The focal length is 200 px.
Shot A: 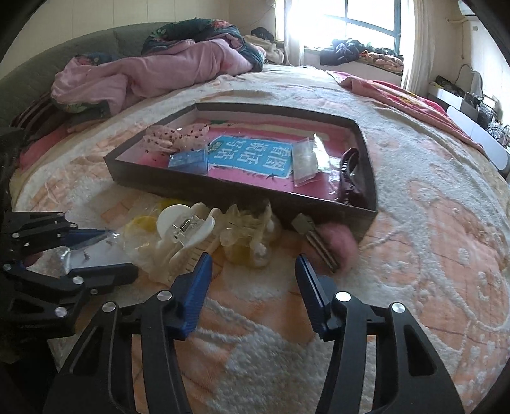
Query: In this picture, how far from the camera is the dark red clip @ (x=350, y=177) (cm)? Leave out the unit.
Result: 15.9
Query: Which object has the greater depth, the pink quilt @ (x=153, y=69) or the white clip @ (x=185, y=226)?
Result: pink quilt
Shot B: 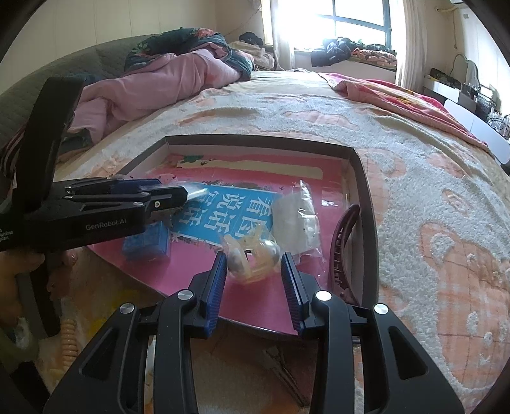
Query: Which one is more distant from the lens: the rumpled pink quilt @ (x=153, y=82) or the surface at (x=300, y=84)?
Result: surface at (x=300, y=84)
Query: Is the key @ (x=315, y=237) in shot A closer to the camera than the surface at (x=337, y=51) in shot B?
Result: Yes
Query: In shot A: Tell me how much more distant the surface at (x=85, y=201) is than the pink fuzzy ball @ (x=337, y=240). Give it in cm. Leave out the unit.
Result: 7.2
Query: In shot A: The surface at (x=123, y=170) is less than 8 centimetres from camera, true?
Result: No
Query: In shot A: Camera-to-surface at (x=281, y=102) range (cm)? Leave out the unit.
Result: 44.7
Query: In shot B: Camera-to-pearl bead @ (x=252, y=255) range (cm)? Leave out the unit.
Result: 11.0
